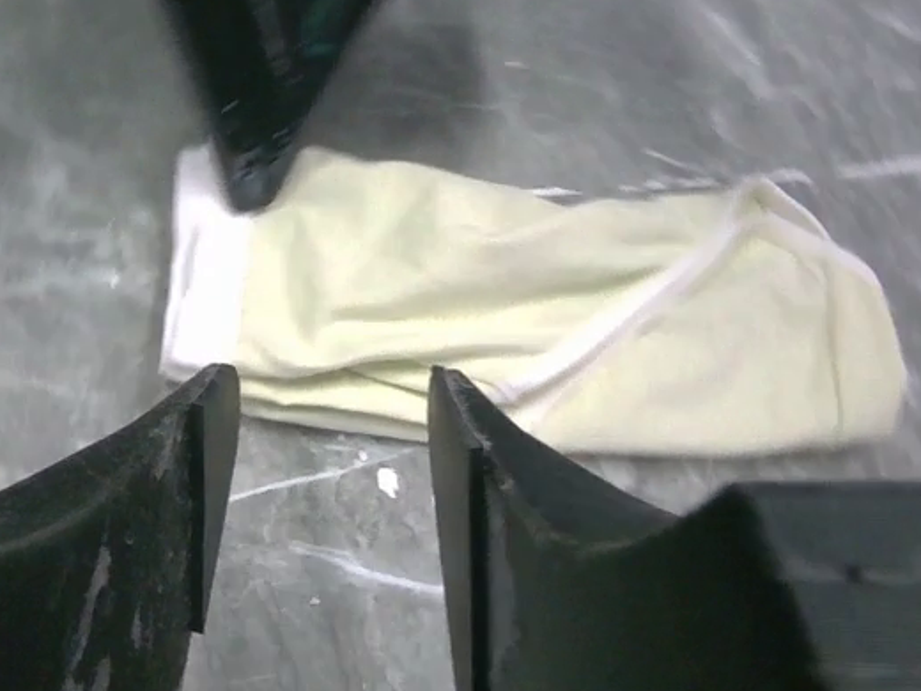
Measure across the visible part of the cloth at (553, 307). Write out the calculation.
Real span ≈ 22.6 cm
Endpoints: (170, 282), (895, 331)
Span in pixels = sqrt((895 - 170)^2 + (331 - 282)^2) = 727 px
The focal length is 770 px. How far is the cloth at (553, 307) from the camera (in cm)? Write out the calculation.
Distance from the camera = focal length * real span / span in pixels = 770 * 22.6 / 727 = 23.9 cm
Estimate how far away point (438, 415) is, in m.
0.131
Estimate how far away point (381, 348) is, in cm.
21.2
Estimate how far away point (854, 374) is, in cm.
24.2
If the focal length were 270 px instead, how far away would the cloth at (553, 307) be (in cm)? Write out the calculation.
Distance from the camera = focal length * real span / span in pixels = 270 * 22.6 / 727 = 8.4 cm
